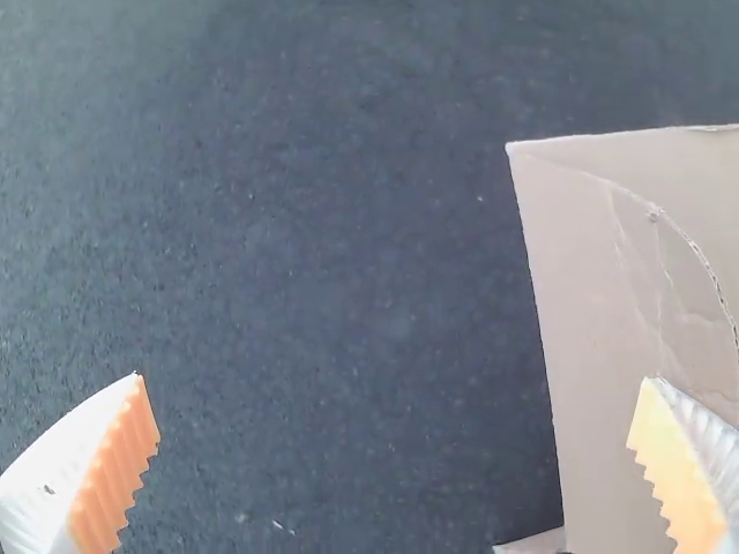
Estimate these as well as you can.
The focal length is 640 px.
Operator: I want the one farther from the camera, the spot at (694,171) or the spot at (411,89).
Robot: spot at (411,89)
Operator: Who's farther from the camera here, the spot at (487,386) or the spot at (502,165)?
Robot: spot at (502,165)
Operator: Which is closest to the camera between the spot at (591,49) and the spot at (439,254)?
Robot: spot at (439,254)
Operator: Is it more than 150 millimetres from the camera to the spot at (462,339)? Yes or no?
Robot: Yes.
